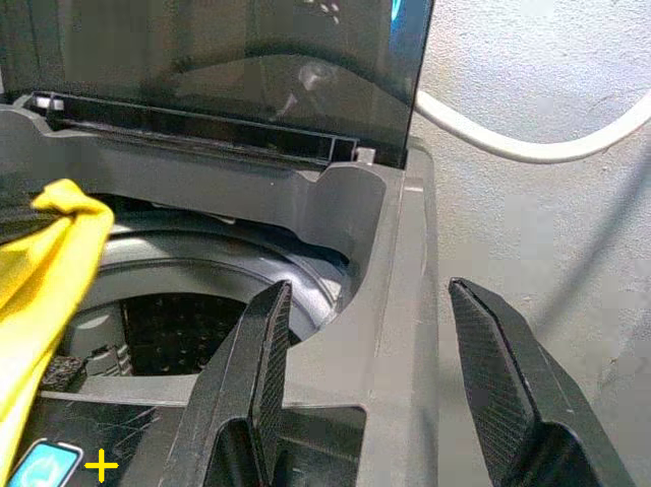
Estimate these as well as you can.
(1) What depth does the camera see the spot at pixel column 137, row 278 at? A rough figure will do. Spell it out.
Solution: Twenty-one inches
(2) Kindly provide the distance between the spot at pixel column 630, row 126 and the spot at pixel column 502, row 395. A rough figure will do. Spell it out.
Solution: Fifteen inches
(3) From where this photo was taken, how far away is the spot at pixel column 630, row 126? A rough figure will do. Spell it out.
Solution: Fourteen inches
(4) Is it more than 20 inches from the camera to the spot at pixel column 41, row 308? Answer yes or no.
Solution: No
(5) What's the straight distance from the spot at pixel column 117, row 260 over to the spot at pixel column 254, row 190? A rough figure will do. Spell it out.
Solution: Nine inches
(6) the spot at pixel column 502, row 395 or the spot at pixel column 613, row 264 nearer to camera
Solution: The spot at pixel column 502, row 395
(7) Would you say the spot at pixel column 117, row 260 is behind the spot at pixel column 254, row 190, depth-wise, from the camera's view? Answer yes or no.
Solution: Yes
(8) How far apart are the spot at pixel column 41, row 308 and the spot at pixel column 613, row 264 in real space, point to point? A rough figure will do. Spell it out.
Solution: Twenty-four inches
